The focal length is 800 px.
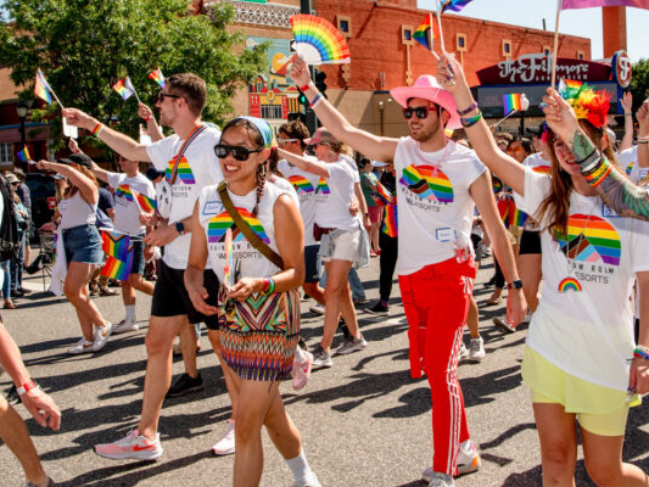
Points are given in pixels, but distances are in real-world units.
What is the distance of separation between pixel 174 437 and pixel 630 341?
3437 millimetres

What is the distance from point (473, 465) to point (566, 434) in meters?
1.63

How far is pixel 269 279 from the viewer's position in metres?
3.71

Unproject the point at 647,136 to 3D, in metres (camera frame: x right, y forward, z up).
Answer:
(2.46, 6.01, 0.81)

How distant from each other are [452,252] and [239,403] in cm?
144

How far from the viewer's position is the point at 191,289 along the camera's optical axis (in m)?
4.15

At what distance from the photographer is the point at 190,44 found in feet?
83.2

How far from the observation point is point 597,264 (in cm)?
316

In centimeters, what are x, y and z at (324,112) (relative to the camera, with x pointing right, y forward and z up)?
(0, 497, 81)

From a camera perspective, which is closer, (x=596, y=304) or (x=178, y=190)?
(x=596, y=304)

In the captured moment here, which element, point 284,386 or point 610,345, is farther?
point 284,386

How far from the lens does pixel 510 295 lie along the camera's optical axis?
431cm

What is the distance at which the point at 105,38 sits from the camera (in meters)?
23.8

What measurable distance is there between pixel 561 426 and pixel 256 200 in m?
1.77

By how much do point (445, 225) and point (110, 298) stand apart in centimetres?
828

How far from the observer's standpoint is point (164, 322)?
5.19 m

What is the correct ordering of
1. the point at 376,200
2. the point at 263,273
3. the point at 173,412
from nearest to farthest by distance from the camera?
the point at 263,273
the point at 173,412
the point at 376,200

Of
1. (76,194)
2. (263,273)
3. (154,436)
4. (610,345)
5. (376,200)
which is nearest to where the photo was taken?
(610,345)

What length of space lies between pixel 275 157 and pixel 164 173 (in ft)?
3.47

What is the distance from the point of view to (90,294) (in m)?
12.4

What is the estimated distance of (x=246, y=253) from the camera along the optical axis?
3884mm

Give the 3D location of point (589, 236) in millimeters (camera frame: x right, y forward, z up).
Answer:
(1063, 3172, 27)
